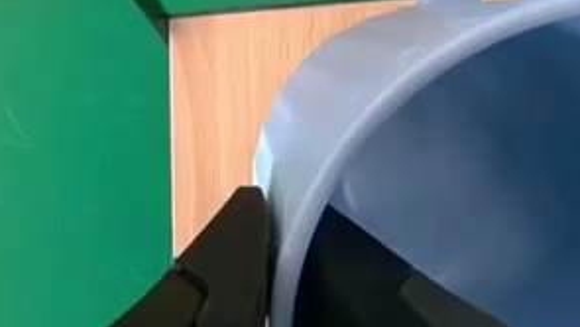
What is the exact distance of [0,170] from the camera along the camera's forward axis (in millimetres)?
274

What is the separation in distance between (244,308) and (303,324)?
22 mm

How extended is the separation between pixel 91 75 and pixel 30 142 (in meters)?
0.041

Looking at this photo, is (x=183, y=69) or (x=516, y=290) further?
(x=183, y=69)

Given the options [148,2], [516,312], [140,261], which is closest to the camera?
[516,312]

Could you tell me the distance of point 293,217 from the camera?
0.081m

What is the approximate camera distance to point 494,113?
13.7 centimetres

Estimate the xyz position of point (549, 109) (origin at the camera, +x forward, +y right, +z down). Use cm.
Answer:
(13.4, 5.1, -1.1)

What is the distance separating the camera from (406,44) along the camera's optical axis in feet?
0.296

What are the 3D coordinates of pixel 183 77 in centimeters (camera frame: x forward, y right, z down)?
(22.7, -3.9, -3.1)

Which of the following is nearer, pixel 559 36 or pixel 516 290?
pixel 559 36

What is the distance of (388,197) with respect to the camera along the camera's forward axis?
14.0 centimetres

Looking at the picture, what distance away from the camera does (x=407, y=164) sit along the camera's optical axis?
139 mm

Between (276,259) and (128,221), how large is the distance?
197mm

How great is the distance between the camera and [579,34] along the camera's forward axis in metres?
0.116

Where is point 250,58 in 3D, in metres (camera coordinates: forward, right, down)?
(0.226, -0.015, -0.038)

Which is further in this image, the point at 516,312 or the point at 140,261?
the point at 140,261

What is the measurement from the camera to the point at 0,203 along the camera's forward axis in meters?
0.273

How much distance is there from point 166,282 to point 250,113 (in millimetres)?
155

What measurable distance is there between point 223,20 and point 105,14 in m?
0.080

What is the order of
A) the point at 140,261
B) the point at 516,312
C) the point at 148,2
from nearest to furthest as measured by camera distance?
the point at 516,312
the point at 148,2
the point at 140,261

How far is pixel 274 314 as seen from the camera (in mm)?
83

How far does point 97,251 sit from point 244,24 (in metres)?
0.117
